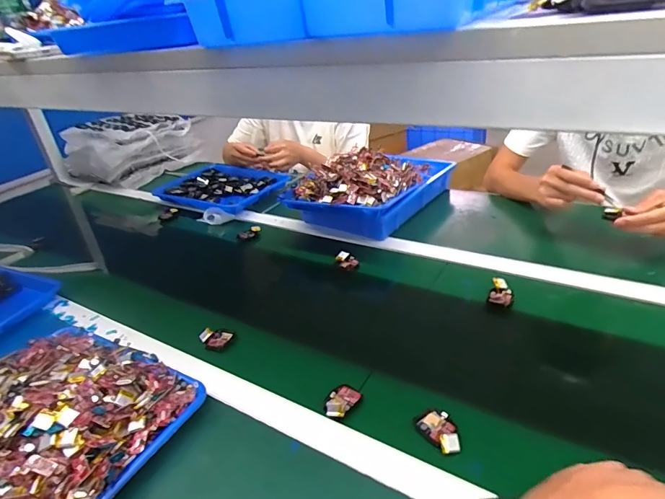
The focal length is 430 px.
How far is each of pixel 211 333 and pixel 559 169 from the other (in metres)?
0.66

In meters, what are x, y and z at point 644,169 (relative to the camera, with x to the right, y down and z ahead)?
(0.669, -0.172, 0.911)

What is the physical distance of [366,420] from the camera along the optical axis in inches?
19.96

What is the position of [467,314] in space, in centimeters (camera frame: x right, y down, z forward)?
(22.4, 10.7, 70.5)

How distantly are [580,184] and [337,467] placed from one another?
0.61 m

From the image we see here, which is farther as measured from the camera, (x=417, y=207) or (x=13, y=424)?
(x=417, y=207)

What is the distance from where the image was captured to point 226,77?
1.107ft

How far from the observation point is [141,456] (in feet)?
1.54

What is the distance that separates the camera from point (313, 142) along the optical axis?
49.31 inches

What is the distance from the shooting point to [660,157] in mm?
879

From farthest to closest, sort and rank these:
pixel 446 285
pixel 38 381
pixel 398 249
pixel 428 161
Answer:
pixel 428 161
pixel 398 249
pixel 446 285
pixel 38 381

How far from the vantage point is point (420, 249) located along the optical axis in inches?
33.28

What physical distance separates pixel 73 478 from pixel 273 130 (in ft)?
3.52

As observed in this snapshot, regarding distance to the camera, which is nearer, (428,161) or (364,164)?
(364,164)

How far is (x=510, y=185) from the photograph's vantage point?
980 mm

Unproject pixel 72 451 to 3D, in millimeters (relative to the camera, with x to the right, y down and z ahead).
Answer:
(-277, 215, 454)

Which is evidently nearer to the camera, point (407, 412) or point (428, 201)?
point (407, 412)

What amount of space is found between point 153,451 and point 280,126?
1003mm

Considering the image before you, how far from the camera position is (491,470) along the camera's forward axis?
454 mm

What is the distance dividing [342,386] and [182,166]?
1.09 meters

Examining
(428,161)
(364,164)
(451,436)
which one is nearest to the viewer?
(451,436)

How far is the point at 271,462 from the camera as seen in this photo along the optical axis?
1.612 feet

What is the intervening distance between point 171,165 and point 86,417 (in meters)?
1.03
